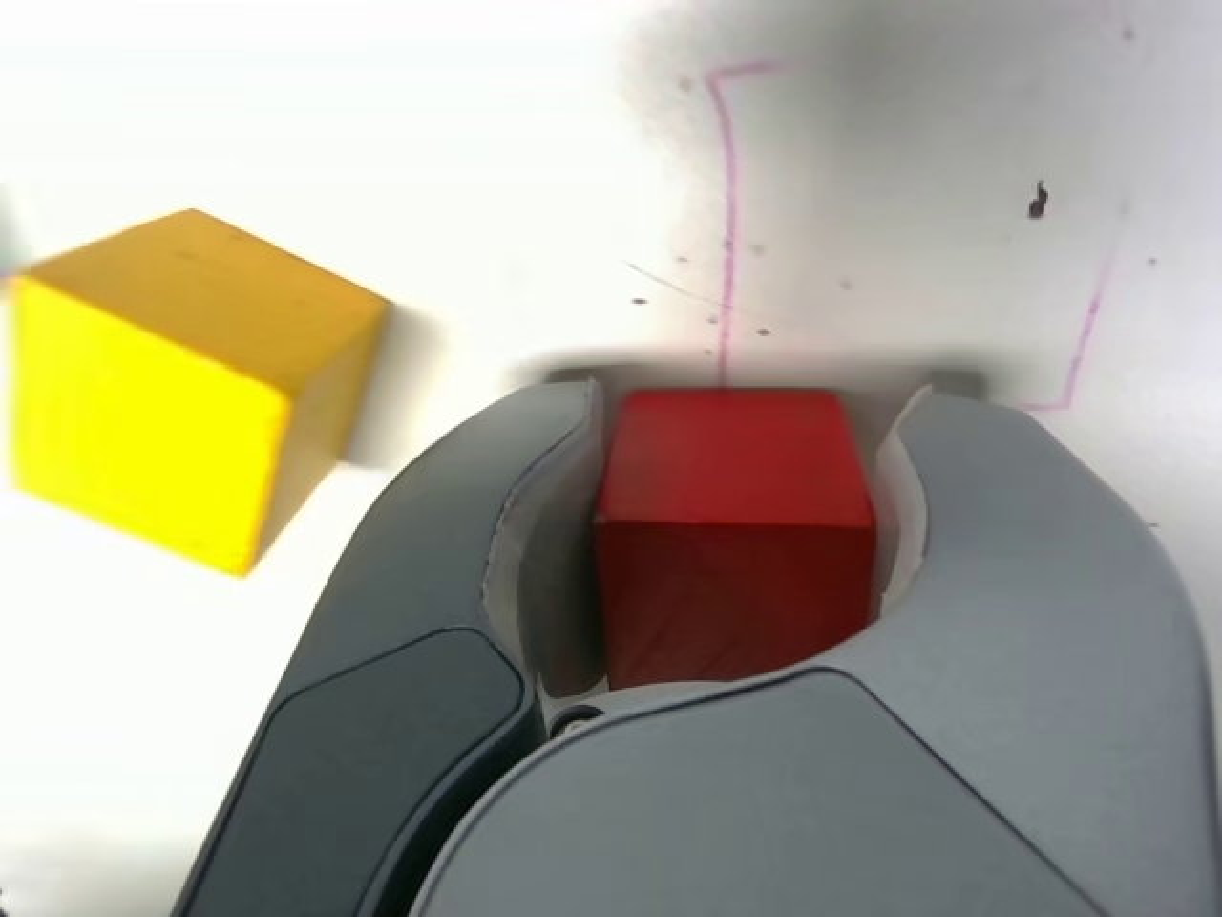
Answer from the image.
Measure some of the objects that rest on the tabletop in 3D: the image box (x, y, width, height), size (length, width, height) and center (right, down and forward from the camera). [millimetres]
- yellow cube: [13, 210, 375, 363]; [41, 39, 42]; [-67, -14, 128] mm

